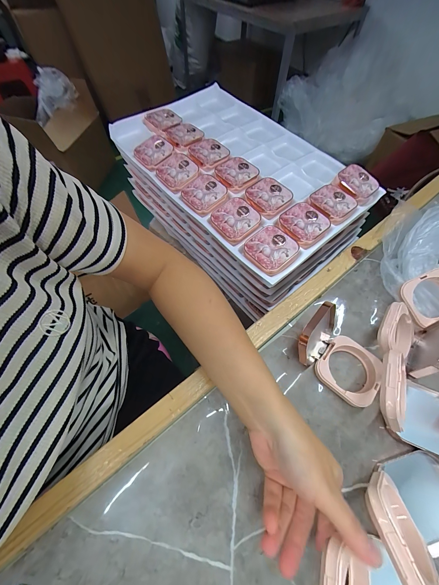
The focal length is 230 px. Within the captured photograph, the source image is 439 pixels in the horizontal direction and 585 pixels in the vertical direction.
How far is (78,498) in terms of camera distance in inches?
9.49

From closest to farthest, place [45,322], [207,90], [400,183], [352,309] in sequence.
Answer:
1. [45,322]
2. [352,309]
3. [207,90]
4. [400,183]

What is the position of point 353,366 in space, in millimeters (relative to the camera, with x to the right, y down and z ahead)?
(191, 106, 334)

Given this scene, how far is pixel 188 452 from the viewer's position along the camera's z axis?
0.280m

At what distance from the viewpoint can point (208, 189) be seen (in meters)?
0.459

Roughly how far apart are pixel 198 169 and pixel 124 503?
542mm

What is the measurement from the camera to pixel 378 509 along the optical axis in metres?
0.205

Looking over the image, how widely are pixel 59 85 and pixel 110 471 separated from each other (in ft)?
6.150

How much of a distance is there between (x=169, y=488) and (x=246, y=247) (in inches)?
13.46

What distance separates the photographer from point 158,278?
0.283 m

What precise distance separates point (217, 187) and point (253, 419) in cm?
40.1

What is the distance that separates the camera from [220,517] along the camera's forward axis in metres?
0.251

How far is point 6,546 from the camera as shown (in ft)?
0.718

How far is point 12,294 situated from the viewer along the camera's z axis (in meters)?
0.184

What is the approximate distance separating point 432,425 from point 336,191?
1.315 ft

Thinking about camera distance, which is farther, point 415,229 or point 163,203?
point 163,203

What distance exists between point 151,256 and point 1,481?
9.17 inches

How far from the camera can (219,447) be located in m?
0.283

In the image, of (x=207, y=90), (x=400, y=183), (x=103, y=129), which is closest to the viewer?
(x=207, y=90)

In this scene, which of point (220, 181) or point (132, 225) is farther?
point (220, 181)

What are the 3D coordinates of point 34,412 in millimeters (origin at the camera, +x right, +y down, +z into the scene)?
(-166, 107, 210)

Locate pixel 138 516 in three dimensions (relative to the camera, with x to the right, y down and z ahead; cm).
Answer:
(-8.6, 24.0, 25.0)

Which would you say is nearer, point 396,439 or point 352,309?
point 396,439
